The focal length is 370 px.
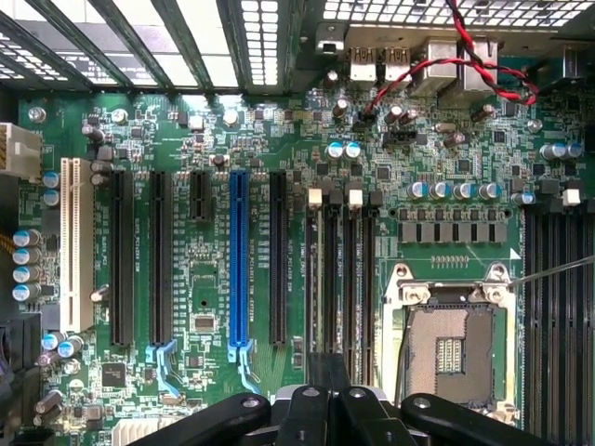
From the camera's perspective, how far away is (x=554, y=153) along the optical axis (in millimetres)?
199

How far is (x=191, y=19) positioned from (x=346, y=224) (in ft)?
0.390

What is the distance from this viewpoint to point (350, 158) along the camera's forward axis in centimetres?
19.6

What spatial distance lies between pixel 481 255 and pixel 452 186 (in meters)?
0.042

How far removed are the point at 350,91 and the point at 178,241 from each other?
124 mm

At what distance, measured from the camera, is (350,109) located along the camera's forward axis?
7.87 inches

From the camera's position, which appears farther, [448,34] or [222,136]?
[222,136]

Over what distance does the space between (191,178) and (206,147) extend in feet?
0.069

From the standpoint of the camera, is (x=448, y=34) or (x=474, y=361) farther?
(x=474, y=361)

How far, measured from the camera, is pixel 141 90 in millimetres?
194

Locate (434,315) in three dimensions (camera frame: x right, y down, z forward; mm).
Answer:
(76, 49, 201)

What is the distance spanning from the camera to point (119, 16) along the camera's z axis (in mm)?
126

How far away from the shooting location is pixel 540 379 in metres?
0.206

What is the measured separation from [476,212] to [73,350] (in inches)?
8.91

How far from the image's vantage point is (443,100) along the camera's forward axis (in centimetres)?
19.7

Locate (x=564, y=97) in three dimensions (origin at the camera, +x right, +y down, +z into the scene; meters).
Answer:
(0.154, -0.075, 0.208)

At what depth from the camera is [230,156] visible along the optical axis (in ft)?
0.646

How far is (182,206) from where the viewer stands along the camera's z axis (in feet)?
0.641

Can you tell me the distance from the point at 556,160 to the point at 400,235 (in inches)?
4.02

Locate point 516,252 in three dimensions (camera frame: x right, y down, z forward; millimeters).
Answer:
(124, 14, 205)

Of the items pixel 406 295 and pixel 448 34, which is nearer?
pixel 448 34
